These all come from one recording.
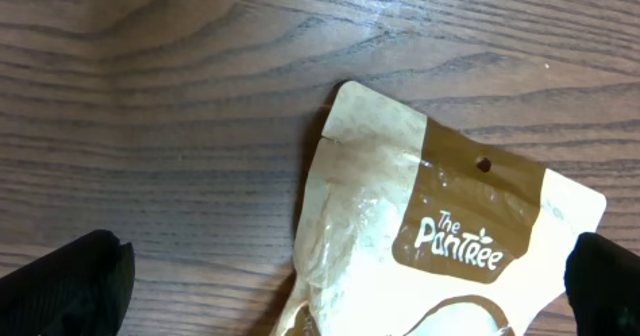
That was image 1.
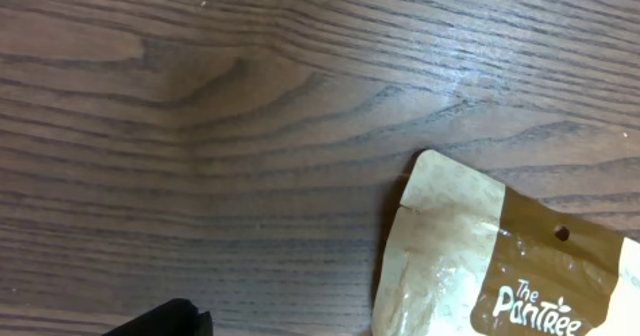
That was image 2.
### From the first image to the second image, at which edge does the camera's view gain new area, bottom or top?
Top

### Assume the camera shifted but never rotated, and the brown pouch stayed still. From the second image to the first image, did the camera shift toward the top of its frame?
No

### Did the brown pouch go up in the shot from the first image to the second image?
No

